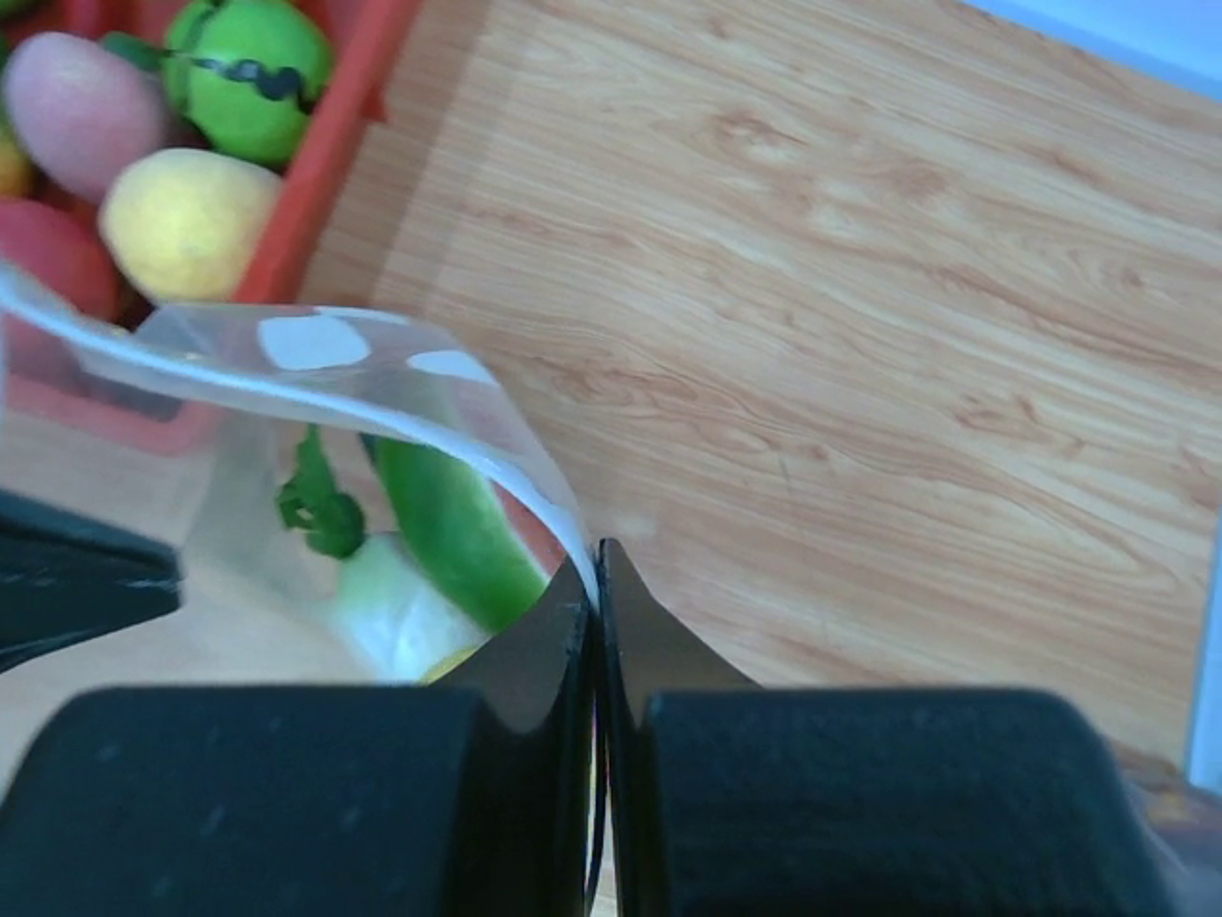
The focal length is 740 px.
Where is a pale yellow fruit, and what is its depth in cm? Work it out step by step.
Pixel: (184, 214)
Opposite edges: (147, 297), (211, 154)
Size in pixels = √((211 - 147)² + (297 - 154)²) = 157 px
Actual size ≈ 7.3 cm
Depth = focal length × actual size / size in pixels = 740 × 7.3 / 157 = 34.4 cm
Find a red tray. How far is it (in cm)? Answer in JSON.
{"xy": [367, 29], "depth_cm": 35.6}
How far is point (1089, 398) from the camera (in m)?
0.46
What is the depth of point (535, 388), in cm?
42.0
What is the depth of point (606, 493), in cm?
41.5
